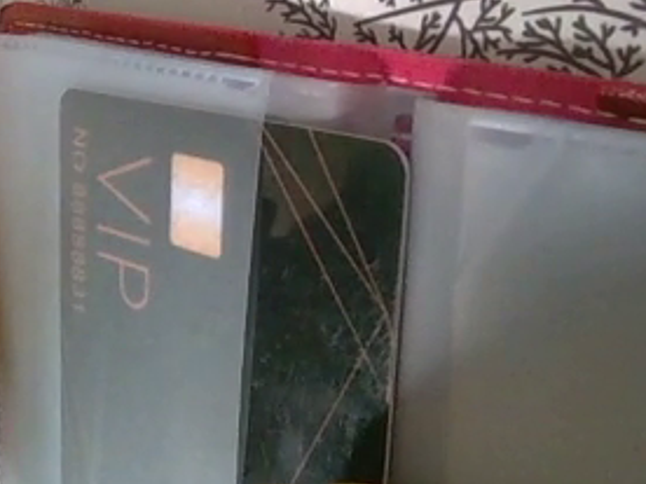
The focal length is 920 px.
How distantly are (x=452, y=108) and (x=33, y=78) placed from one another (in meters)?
0.064

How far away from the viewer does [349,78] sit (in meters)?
0.085

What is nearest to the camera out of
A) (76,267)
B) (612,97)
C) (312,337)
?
(612,97)

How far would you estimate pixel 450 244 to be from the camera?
8.1 centimetres

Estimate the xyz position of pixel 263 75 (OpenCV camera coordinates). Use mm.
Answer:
(-6, -17, 92)

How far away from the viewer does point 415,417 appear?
8.8 cm

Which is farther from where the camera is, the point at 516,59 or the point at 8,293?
the point at 8,293

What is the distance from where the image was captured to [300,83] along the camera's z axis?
8.9 cm

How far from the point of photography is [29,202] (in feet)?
0.409

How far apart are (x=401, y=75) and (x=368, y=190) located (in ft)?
0.037

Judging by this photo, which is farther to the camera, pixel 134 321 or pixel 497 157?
pixel 134 321

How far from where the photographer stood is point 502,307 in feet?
0.260

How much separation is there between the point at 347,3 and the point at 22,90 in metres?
0.048

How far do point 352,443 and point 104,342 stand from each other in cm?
4.1

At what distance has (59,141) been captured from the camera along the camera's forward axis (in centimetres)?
11.7

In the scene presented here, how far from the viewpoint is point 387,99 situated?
8.3 cm

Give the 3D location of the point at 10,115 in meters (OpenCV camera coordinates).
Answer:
(-0.043, -0.017, 0.123)

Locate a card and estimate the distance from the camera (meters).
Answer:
(160, 321), 0.111 meters
